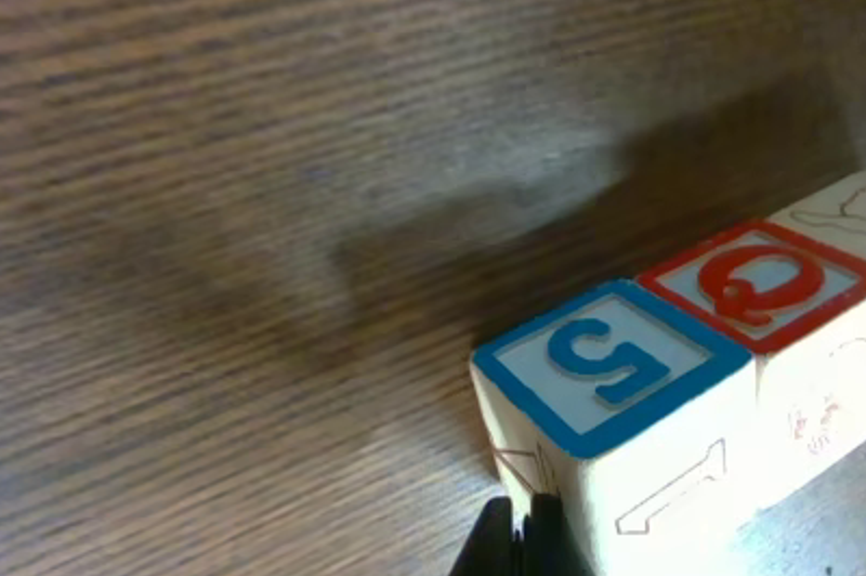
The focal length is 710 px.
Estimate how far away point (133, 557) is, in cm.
9.2
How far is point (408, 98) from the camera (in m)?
0.088
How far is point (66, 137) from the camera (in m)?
0.071
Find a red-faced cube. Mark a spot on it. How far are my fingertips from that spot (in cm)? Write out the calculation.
Where the fingertips would meet: pixel (520, 535), depth ≈ 9.5 cm
Red-faced cube: pixel (797, 297), depth ≈ 10.6 cm
Forward = object depth - fingertip depth = 10.6 - 9.5 = 1.1 cm
Right of the fingertips ≈ 4.2 cm
Down from the fingertips ≈ -3.2 cm
Total distance = √(forward² + right² + down²) = √(1.1² + 4.2² + (-3.2)²) = 5.4 cm
